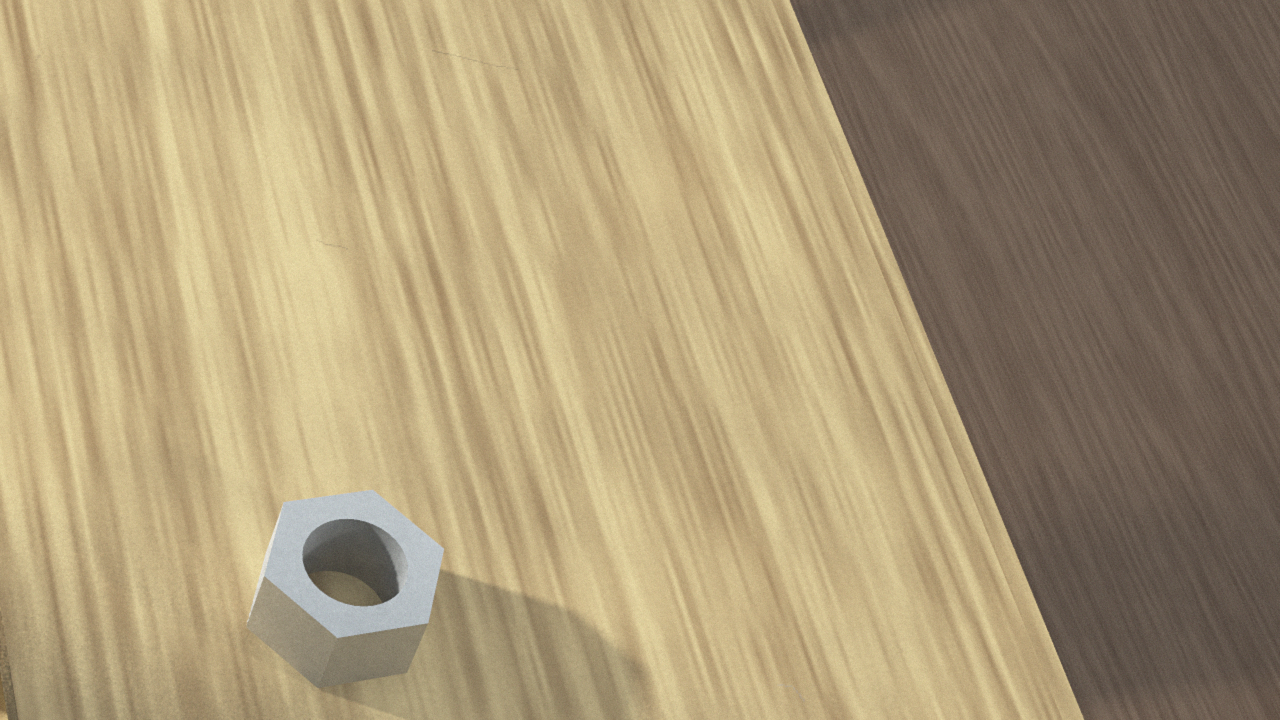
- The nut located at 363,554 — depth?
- About 46.6 centimeters
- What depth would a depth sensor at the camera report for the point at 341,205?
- About 52.2 centimeters
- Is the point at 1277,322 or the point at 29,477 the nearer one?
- The point at 29,477
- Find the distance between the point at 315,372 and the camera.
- About 49.6 centimeters
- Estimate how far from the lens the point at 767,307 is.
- About 53.8 centimeters
